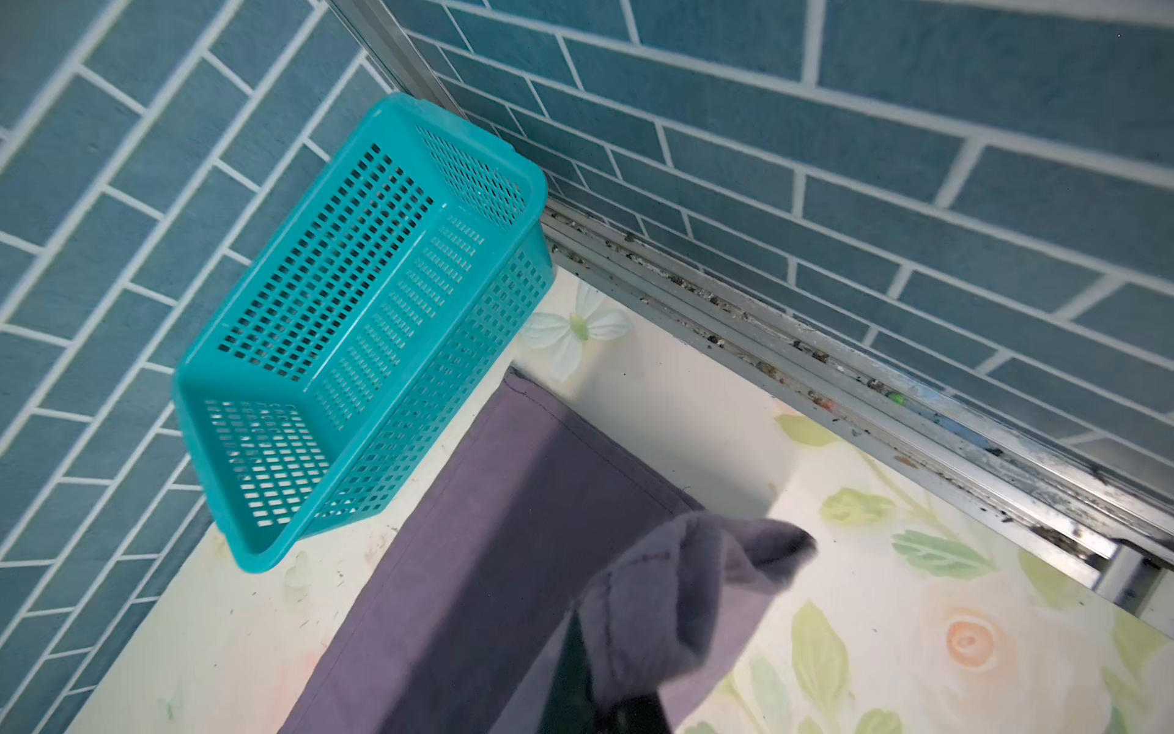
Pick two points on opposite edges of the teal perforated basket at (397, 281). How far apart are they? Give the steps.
Physical span ≈ 35.8 cm
Edges: (216, 522), (502, 141)
Apparent span = √((502 - 216)² + (522 - 141)²) = 476 px
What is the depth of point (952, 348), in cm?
25.6
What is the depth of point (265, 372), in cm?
44.8
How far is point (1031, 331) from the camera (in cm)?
20.5
